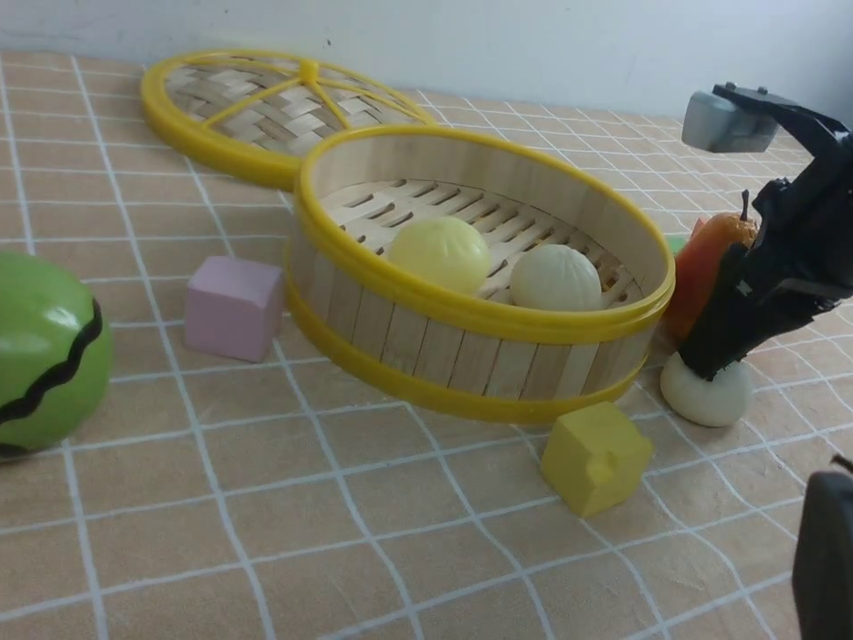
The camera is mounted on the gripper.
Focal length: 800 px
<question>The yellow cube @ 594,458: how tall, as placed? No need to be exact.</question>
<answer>33 millimetres</answer>
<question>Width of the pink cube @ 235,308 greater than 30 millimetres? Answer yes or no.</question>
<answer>yes</answer>
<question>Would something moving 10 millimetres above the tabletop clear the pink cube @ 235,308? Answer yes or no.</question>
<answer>no</answer>
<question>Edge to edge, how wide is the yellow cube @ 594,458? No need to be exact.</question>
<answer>47 millimetres</answer>
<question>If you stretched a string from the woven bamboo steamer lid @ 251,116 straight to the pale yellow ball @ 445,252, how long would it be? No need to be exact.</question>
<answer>238 millimetres</answer>
